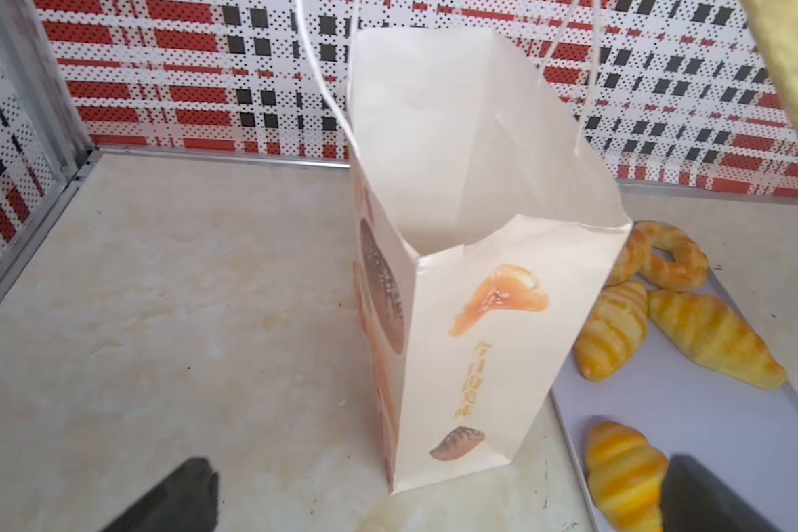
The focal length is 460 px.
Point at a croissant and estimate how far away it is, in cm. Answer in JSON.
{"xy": [715, 337], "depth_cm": 47.4}
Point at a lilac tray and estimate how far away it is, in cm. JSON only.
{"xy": [750, 434], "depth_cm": 44.9}
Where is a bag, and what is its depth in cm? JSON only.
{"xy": [534, 185], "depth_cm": 32.5}
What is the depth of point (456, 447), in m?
0.347
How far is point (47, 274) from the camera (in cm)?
45.6
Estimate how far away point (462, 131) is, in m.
0.405
